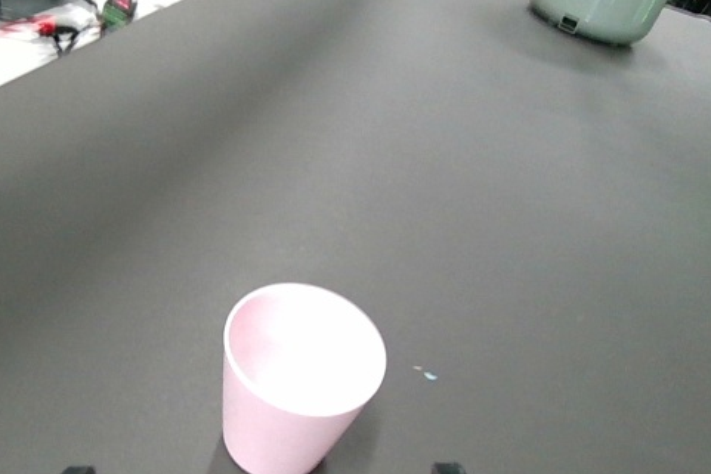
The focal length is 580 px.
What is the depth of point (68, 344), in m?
0.328
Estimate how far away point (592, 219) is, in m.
0.574
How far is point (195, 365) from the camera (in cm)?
33.8
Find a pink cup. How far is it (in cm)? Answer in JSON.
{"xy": [303, 353], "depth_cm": 30.3}
